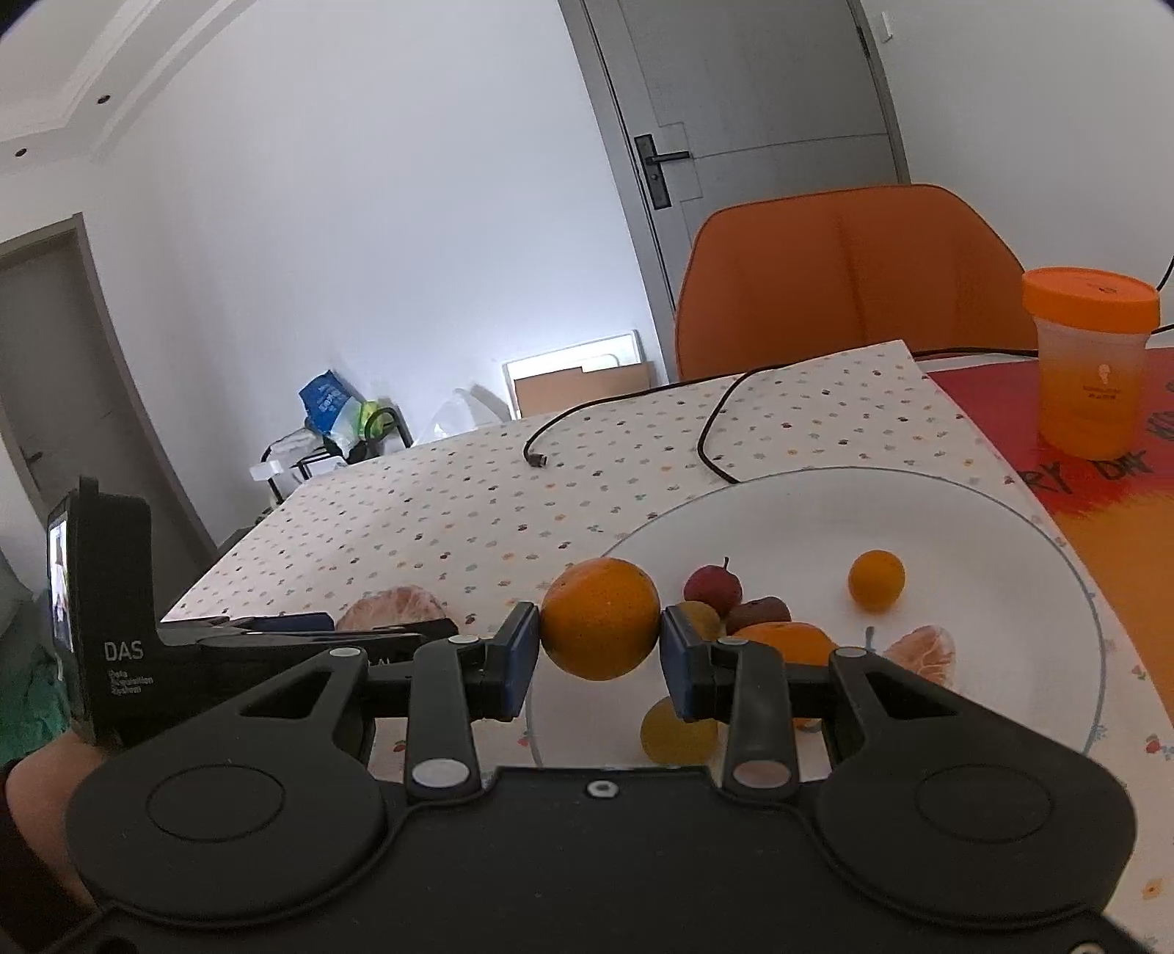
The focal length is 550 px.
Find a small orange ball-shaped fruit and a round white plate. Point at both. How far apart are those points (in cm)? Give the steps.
Small orange ball-shaped fruit: at (601, 610), depth ≈ 12.7 cm
Round white plate: at (988, 577), depth ≈ 17.7 cm
Offset across the image ≈ 15.4 cm
Depth offset = 17.7 − 12.7 = 5.0 cm
Total distance = √(offset across the image² + depth offset²) = √(15.4² + 5.0²) = 16.2 cm
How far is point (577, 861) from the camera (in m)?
0.044
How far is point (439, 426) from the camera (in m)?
1.687
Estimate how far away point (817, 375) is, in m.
0.439
